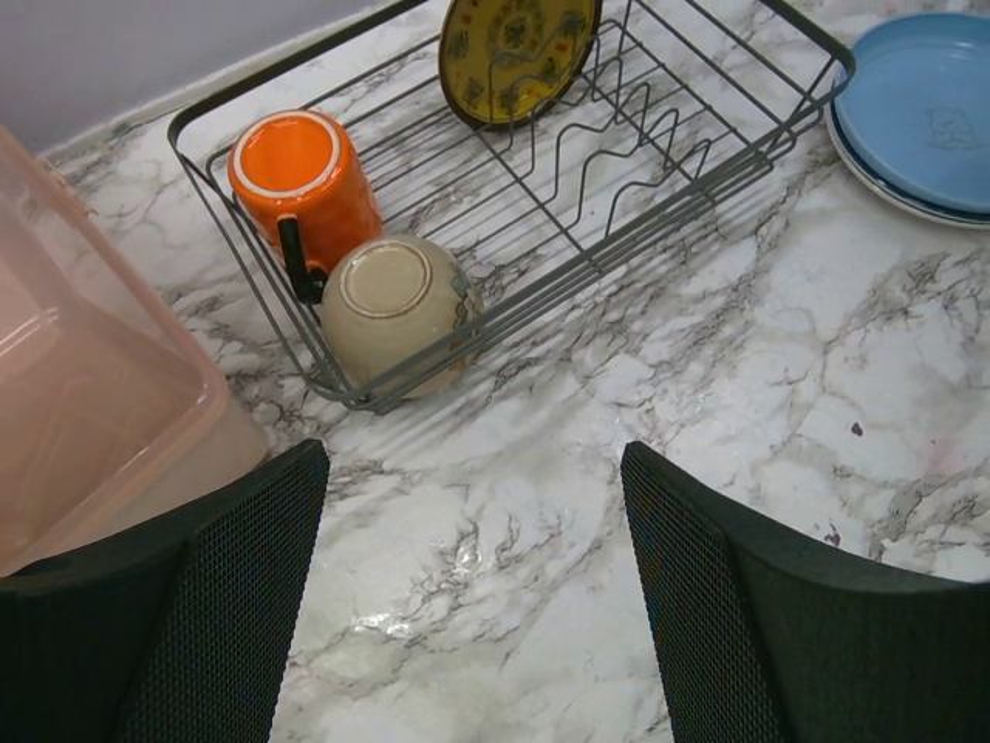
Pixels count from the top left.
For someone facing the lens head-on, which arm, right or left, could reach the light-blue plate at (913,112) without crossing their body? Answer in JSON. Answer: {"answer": "left"}
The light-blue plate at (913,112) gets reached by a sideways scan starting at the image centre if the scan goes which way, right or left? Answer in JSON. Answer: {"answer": "right"}
